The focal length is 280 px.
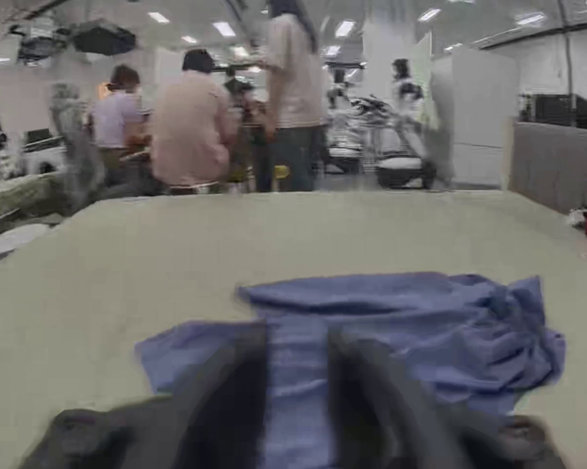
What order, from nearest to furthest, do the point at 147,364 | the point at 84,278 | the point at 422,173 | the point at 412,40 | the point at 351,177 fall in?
1. the point at 147,364
2. the point at 84,278
3. the point at 422,173
4. the point at 351,177
5. the point at 412,40

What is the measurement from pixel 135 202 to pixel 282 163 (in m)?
0.754

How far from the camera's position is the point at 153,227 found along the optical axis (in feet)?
2.512

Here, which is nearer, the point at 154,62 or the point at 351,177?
the point at 351,177

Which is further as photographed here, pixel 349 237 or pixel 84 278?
pixel 349 237

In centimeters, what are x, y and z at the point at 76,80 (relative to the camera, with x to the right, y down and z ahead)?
(-535.1, -361.3, 460.8)

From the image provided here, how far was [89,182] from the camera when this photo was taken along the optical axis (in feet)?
4.457

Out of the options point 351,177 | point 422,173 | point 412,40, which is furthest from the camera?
point 412,40

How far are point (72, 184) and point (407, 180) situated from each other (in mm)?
3099

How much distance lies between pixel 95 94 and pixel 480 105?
26.189 feet

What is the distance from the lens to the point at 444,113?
9.591ft

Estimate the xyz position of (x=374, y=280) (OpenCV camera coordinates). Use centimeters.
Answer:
(14.0, 8.2, 46.0)

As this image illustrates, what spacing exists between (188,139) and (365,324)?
49.04 inches

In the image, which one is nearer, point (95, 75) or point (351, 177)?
point (351, 177)

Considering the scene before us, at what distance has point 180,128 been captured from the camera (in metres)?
1.236

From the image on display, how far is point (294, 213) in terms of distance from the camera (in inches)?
34.26

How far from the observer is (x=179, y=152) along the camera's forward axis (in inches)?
50.51

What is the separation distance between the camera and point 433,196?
1.021 m

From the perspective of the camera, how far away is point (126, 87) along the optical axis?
143.3 cm

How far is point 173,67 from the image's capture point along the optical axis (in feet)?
17.091

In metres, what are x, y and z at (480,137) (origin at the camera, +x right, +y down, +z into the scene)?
(2.255, -1.126, 2.675)

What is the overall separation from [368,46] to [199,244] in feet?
19.696

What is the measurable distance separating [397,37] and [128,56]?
248.13 inches
